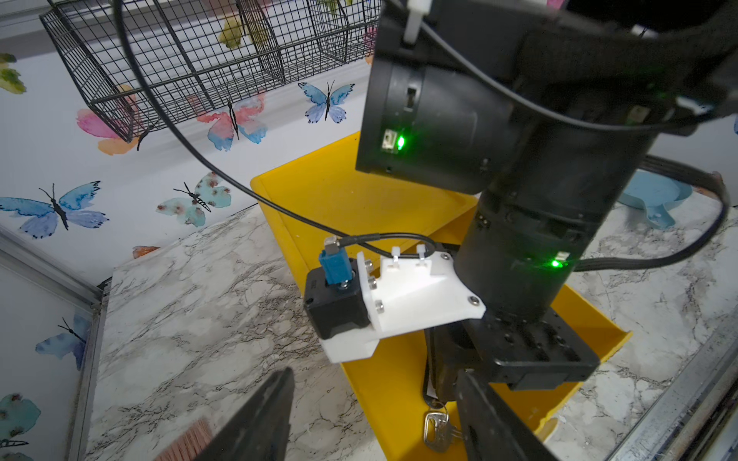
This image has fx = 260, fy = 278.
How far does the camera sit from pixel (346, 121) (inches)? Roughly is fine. In this image, the depth of pixel (346, 121) is roughly 27 inches.
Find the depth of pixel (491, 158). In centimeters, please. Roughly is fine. From where the picture was taken, pixel (491, 158) is about 10 centimeters away.
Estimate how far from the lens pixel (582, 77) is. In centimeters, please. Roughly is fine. The camera sees pixel (582, 77) at a depth of 8 centimeters.
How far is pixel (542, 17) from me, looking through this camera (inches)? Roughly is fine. From where the picture was taken, pixel (542, 17) is about 3 inches away.
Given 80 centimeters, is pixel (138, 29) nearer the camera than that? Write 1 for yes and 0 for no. 1
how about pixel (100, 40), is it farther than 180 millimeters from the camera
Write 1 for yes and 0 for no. 1
